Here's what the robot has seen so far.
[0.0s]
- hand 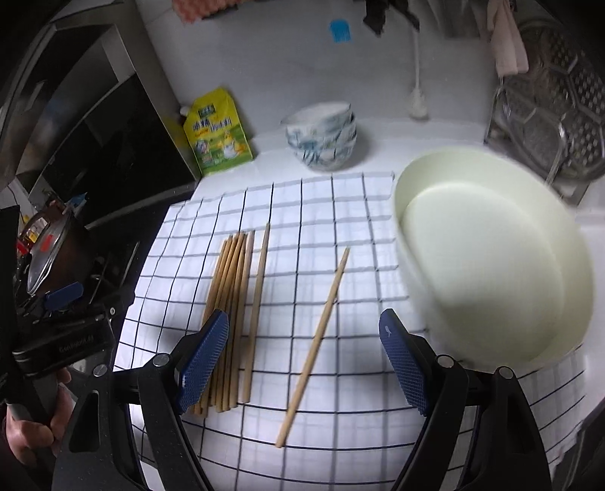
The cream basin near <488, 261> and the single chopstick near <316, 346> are 8.7 inches apart.
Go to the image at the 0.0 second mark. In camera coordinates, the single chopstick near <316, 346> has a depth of 9.0 inches.
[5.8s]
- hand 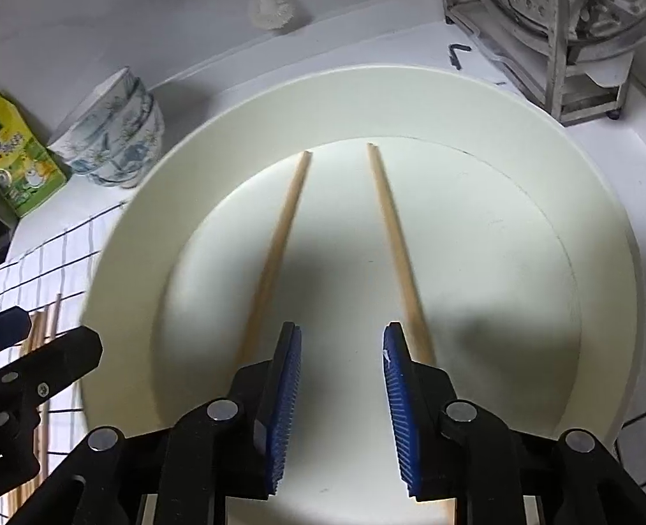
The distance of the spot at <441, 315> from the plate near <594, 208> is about 3.8 inches.
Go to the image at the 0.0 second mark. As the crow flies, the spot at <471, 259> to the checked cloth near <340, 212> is 7.4 inches.
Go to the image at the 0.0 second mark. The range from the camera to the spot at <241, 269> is 11.7 inches.
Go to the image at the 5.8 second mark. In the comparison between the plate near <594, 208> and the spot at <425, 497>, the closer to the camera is the spot at <425, 497>.
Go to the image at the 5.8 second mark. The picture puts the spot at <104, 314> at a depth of 8.5 inches.
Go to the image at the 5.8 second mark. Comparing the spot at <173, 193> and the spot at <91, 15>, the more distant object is the spot at <91, 15>.
